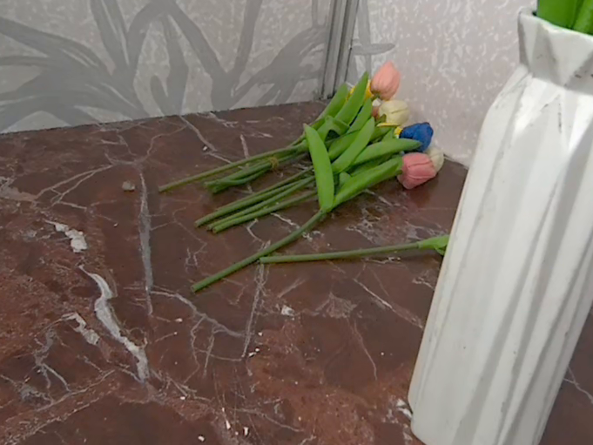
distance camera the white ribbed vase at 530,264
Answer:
Looks like 28.8cm.
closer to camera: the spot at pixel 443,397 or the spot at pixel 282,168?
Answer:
The spot at pixel 443,397 is in front.
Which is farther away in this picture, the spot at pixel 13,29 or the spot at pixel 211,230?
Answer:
It would be the spot at pixel 13,29.
